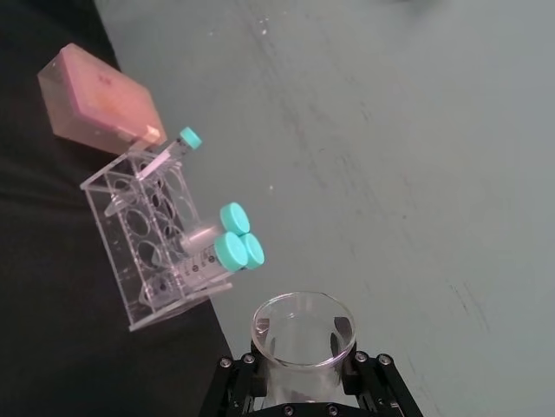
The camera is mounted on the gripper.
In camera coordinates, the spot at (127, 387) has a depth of 29.1 centimetres.
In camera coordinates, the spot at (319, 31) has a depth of 71.1 centimetres.
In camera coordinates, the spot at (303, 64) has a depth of 72.0 centimetres.
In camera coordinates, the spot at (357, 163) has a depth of 66.4 centimetres.
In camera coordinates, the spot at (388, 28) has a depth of 65.8 centimetres.
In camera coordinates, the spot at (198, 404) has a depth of 34.7 centimetres.
